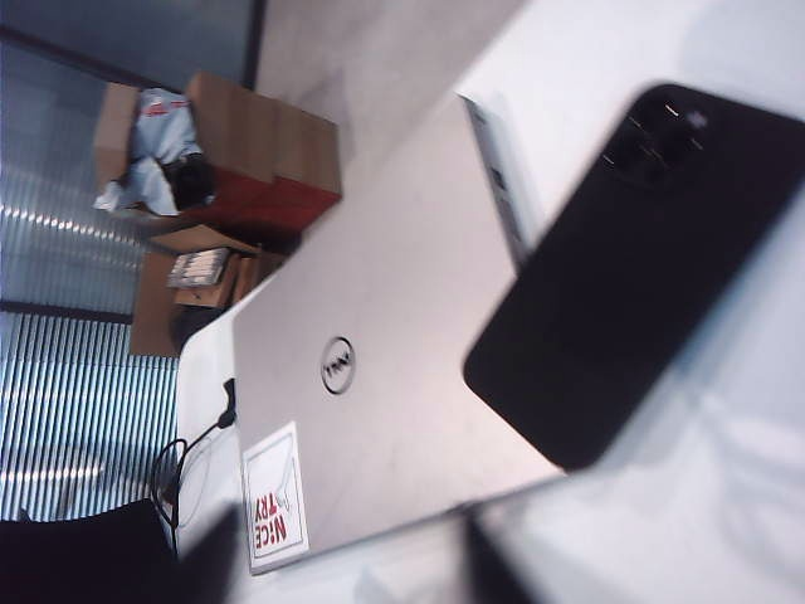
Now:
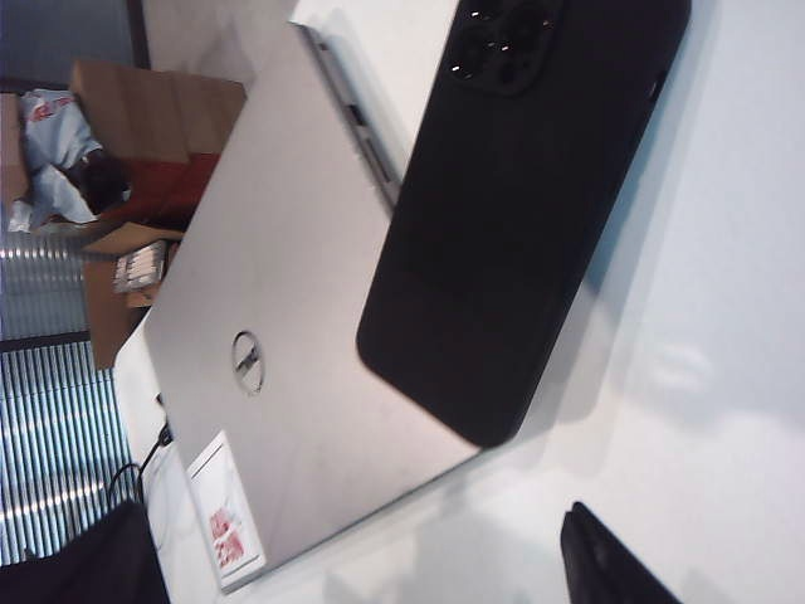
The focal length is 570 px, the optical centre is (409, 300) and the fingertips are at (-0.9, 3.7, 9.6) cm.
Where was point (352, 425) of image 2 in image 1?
[434, 436]
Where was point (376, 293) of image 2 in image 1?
[494, 327]
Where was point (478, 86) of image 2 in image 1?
[627, 180]
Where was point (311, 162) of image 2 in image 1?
[447, 208]
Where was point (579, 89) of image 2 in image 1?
[714, 200]
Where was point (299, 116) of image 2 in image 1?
[446, 168]
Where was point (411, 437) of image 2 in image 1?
[492, 453]
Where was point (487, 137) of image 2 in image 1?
[626, 221]
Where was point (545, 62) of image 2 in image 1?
[689, 173]
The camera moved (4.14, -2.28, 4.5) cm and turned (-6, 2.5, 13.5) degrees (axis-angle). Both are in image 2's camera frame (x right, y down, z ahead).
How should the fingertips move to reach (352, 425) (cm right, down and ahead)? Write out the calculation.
Match in image 1: (434, 436)
Lens distortion: small
Without the rotation = (434, 436) rotated by (6, -2.5, -13.5) degrees = (433, 368)
Shift in x = 433 - 352 = 81 px
Pixels from centre = 433 - 409 = 24 px
Depth = (focal length * move right - pixels from centre * move ahead) / shift = (570 * 4.14 - 24 * 4.5) / 81 = (2359.8 - 108) / 81 = 2251.8 / 81 = 27.8 cm
Right of the camera = (x - centre x) * depth / focal length = (352 - 409) * 27.8 / 570 = -2.8 cm
Down from the camera = (y - centre y) * depth / focal length = (425 - 300) * 27.8 / 570 = 6.1 cm
Offset = (right, down, depth) - fingertips = (-2.8, 6.1, 27.8) - (-0.9, 3.7, 9.6) = (-1.9, 2.4, 18.2) cm
Would closing now pinch that exact spot? no
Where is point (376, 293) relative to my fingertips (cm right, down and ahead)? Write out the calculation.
Match in image 1: (494, 327)
Lens distortion: small
Without the rotation = (494, 327) rotated by (6, -2.5, -13.5) degrees = (466, 250)
Shift in x = 466 - 376 = 90 px
Pixels from centre = 466 - 409 = 57 px
Depth = (focal length * move right - pixels from centre * move ahead) / shift = (570 * 4.14 - 57 * 4.5) / 90 = (2359.8 - 256.5) / 90 = 2103.3 / 90 = 23.4 cm
Right of the camera = (x - centre x) * depth / focal length = (376 - 409) * 23.4 / 570 = -1.4 cm
Down from the camera = (y - centre y) * depth / focal length = (293 - 300) * 23.4 / 570 = -0.3 cm
Offset = (right, down, depth) - fingertips = (-1.4, -0.3, 23.4) - (-0.9, 3.7, 9.6) = (-0.5, -4.0, 13.8) cm
Would closing now pinch that exact spot? no
